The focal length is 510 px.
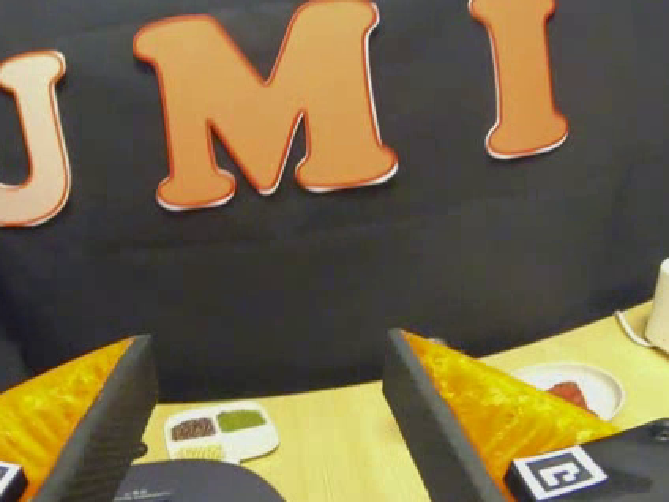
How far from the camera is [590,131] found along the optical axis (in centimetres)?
74.5

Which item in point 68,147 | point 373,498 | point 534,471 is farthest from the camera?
point 68,147

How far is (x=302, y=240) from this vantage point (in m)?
0.78

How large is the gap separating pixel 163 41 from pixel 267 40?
15.0 cm

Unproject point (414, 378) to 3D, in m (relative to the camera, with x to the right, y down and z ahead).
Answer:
(0.022, 0.039, 0.132)

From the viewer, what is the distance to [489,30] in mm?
659

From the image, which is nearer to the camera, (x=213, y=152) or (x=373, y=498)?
(x=373, y=498)

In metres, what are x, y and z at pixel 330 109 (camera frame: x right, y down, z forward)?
(-0.003, -0.227, 0.694)

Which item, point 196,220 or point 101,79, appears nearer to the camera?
point 101,79

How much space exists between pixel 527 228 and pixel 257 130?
18.68 inches

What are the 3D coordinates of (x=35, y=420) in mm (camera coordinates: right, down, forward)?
(-65, 49, 96)

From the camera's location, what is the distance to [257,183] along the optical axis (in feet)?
2.39

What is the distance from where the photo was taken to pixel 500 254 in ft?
2.68

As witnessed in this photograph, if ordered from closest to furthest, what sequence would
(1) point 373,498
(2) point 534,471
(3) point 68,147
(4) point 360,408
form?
(2) point 534,471 < (1) point 373,498 < (3) point 68,147 < (4) point 360,408

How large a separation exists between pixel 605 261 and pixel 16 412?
960 millimetres

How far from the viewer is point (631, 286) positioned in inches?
35.46

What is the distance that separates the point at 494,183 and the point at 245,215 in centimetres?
39.0

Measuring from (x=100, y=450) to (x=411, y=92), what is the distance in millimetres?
689

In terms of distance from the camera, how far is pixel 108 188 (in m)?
0.71

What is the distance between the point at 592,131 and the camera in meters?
0.74

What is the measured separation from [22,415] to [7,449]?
1.6 cm

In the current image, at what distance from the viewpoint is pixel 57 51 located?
60.7 centimetres
